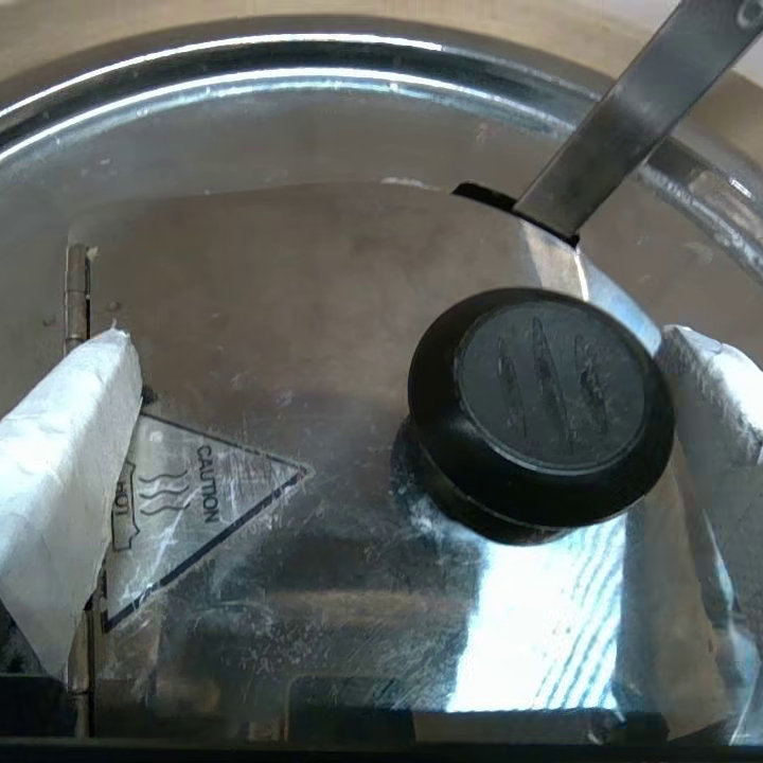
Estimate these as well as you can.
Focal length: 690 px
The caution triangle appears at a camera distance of 4.9 inches.
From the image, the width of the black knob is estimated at 1.6 inches.
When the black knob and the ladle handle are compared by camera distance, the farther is the ladle handle.
